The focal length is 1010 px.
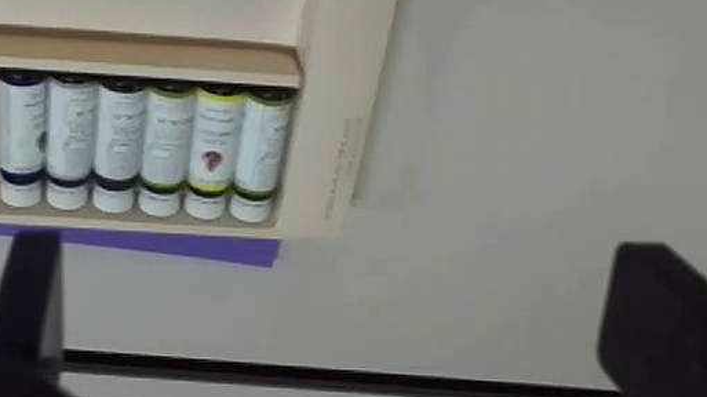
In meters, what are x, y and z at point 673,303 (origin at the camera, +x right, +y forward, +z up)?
(0.043, 0.153, -0.014)

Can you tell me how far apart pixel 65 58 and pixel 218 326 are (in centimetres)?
21.2

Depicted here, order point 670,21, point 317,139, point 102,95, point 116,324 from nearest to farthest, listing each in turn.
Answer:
point 102,95 → point 317,139 → point 670,21 → point 116,324

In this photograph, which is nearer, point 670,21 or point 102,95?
point 102,95

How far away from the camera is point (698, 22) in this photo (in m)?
0.550

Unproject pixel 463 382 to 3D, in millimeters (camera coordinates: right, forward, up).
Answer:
(68, 685, -118)

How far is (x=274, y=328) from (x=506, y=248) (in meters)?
0.142

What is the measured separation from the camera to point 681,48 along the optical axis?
0.558 metres

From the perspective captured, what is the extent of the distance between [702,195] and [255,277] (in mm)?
255

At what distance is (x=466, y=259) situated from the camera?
2.015 ft

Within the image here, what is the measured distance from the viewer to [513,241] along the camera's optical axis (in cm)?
61.4

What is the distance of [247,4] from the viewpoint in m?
0.484

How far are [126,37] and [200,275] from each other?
0.161 metres

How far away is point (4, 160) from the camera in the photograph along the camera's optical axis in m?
0.482

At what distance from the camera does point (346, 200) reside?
1.750 feet

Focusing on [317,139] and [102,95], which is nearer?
[102,95]

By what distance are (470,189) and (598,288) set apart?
4.70 inches

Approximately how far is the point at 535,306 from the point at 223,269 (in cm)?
19.4

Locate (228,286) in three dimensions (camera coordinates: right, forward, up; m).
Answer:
(-0.073, 0.590, -0.051)

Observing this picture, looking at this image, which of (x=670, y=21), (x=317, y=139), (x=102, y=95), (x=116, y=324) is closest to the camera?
(x=102, y=95)

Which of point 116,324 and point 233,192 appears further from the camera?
point 116,324

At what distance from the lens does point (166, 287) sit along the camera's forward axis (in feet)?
1.904

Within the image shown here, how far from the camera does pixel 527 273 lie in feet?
2.070
